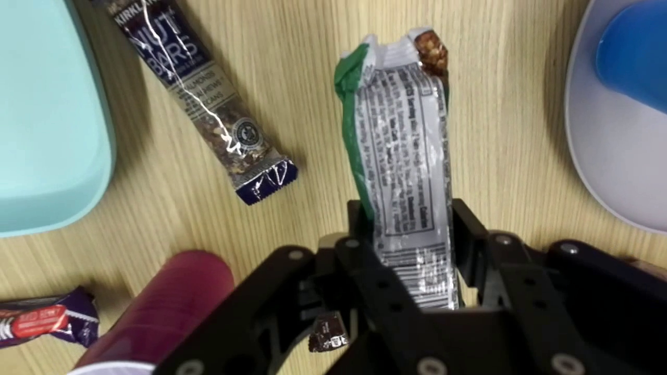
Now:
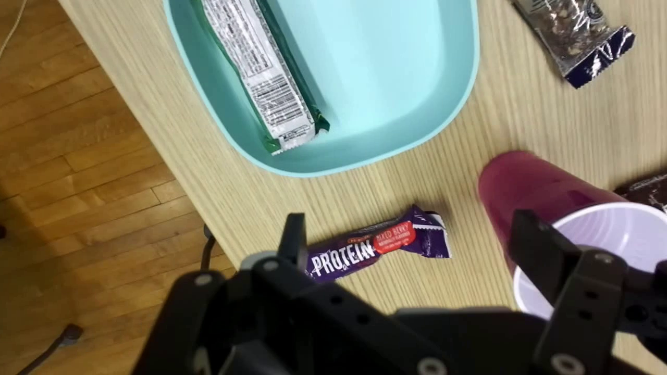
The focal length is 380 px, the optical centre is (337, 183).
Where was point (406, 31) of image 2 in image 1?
[60, 104]
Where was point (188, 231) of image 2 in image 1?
hidden
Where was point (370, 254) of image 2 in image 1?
[7, 335]
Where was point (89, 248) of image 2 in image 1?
out of view
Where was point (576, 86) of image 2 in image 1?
[248, 203]
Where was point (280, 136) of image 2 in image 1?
out of view
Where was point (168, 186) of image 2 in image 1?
hidden
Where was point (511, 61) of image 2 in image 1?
[187, 161]
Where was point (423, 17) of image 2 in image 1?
[79, 95]
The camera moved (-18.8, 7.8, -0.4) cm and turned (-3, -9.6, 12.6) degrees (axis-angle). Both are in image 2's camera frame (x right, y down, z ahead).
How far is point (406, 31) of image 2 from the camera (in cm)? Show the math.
In image 1: (60, 104)
Lens distortion: small
Without the rotation = (60, 104) rotated by (3, 9.6, -12.6) degrees = (134, 142)
Parallax in x = 134 - 406 = -272 px
Pixels from centre = 134 - 337 = -203 px
Depth = (focal length · move right - pixels from centre · move ahead) / parallax = (380 · (-18.8) - (-203) · (-0.4)) / (-272) = (-7144 - 81.2) / (-272) = -7225.2 / (-272) = 26.6 cm
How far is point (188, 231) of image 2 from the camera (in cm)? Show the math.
In image 1: hidden, so can't triangulate
Estimated depth ≈ 122.1 cm
